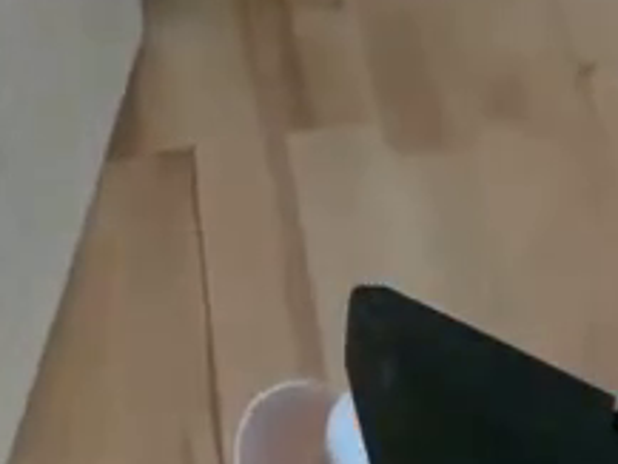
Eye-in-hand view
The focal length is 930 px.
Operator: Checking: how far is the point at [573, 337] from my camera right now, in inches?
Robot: Depth: 15.5in.
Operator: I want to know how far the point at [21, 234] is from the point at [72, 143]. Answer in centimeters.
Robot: Around 5.8cm.
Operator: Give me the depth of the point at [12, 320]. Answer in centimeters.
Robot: The depth is 34.3cm.
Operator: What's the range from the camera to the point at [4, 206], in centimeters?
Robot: Somewhere near 31.1cm.
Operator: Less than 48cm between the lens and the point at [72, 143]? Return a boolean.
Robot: True
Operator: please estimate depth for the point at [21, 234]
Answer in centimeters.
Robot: The depth is 33.7cm.
